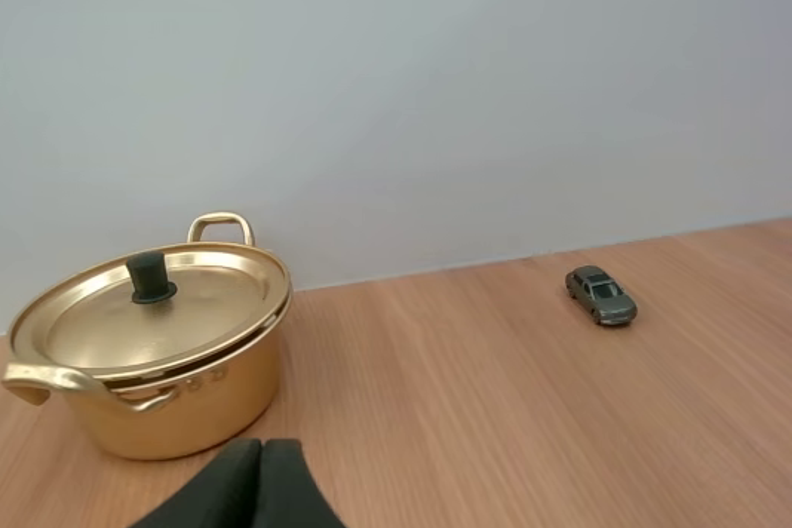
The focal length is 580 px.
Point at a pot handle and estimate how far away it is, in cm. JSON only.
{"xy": [214, 218], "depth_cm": 42.9}
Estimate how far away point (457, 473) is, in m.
0.299
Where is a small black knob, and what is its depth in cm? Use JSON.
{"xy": [147, 267], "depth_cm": 33.8}
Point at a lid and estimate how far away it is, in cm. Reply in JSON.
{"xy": [144, 315], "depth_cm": 33.0}
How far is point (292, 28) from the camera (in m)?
0.400
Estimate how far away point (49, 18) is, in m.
0.384
